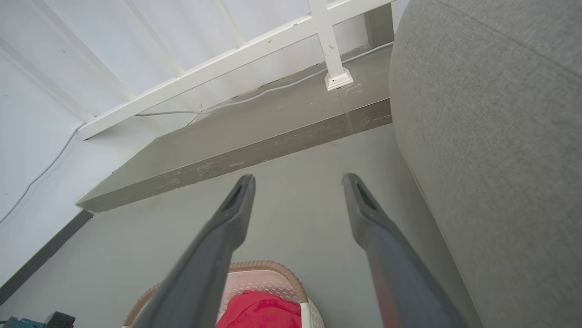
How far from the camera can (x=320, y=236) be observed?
0.42 metres

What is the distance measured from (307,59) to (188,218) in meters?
0.64

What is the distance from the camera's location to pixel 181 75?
600 millimetres

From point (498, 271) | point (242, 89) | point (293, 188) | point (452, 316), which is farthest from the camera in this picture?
point (242, 89)

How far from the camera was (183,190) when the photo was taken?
27.57 inches

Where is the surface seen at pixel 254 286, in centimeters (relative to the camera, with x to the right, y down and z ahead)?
(-5.0, 17.2, 31.2)

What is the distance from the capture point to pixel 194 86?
60.8 centimetres

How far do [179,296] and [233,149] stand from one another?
57.1 centimetres

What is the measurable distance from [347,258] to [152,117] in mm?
858

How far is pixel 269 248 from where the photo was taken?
451mm

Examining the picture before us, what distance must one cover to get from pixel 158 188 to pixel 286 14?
0.70 metres

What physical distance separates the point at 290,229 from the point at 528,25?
426 mm

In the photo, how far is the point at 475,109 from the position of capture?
0.14 m

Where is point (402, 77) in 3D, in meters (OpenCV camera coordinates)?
(0.131, -0.101, 0.257)

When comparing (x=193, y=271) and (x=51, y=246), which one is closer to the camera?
(x=193, y=271)

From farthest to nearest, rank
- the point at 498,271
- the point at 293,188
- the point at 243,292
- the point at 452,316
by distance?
1. the point at 293,188
2. the point at 243,292
3. the point at 498,271
4. the point at 452,316

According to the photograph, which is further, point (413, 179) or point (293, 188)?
point (293, 188)

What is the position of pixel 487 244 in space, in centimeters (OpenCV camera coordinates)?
(14.1, 5.7, 15.4)

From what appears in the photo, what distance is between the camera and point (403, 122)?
0.29 m

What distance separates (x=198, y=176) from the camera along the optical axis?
26.81 inches

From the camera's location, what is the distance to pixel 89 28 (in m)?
0.70

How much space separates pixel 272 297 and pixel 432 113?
0.29 metres
